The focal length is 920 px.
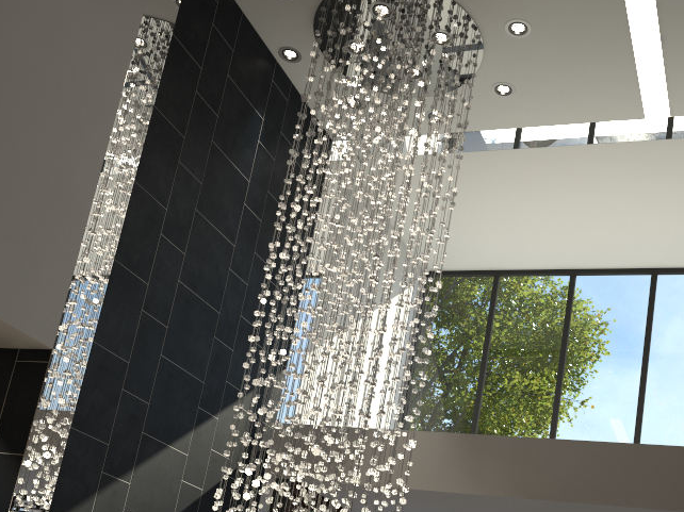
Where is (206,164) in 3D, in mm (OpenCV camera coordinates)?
(-973, -630, 6999)

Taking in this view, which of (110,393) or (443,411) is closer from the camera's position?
(110,393)

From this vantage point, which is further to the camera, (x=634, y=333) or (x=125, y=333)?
(x=634, y=333)

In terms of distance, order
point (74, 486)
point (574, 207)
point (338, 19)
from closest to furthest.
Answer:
point (74, 486), point (338, 19), point (574, 207)

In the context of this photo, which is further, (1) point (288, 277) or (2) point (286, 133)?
(2) point (286, 133)

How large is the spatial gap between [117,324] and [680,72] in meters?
4.47

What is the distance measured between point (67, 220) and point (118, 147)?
2.27 feet

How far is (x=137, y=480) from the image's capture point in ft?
19.9

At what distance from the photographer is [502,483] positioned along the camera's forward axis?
6.98 metres

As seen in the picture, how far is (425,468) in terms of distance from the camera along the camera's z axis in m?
7.30

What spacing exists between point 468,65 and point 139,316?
3.26 metres

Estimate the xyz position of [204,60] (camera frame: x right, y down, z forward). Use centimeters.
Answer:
(-97, -134, 705)

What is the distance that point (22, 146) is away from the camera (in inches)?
213

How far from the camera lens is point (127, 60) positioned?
6.27m

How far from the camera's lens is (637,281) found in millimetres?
9837

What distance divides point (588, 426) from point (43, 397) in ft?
19.3

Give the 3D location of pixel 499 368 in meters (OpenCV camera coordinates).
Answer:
(1.72, 1.22, 10.00)

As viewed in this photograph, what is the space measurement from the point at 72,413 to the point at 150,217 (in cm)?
147

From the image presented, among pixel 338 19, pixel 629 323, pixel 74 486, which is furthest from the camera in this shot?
pixel 629 323

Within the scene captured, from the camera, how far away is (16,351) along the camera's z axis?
18.3ft

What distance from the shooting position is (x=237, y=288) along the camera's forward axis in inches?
287

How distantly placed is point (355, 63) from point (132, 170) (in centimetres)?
235

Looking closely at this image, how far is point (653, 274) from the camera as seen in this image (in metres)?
9.78
